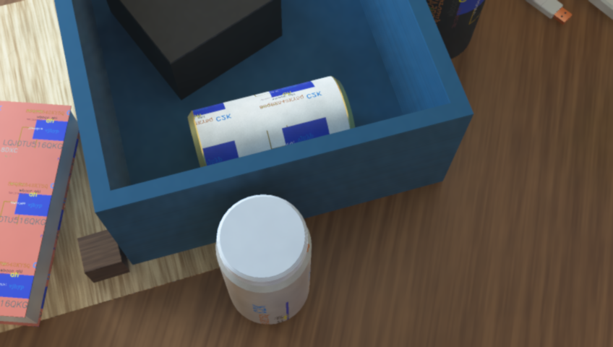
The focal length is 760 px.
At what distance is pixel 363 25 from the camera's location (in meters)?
0.681

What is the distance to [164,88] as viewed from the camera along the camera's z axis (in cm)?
65.4

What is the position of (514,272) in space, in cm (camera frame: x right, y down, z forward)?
(16.4, 7.8, 59.8)

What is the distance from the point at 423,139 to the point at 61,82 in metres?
0.327

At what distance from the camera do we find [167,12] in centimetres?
61.3

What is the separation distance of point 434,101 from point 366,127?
71 mm

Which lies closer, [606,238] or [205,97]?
[606,238]

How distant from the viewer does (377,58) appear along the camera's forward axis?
66.8cm

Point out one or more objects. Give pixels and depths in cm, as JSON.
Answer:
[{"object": "plug", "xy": [551, 9], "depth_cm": 68.6}, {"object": "can", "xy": [269, 120], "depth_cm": 57.0}, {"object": "block", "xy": [102, 256], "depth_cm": 56.8}, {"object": "jar", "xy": [264, 258], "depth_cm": 47.1}]

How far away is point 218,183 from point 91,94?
0.366ft

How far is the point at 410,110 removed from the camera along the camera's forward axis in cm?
62.0

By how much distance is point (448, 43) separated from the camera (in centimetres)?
63.9

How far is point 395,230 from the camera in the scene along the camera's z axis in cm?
61.0

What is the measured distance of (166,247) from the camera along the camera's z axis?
1.908 feet

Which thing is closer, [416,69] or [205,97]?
[416,69]

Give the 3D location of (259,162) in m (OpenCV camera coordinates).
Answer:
(-0.031, -0.007, 0.500)

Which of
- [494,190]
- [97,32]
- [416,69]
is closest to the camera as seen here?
[416,69]

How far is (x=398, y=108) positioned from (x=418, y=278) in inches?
5.88
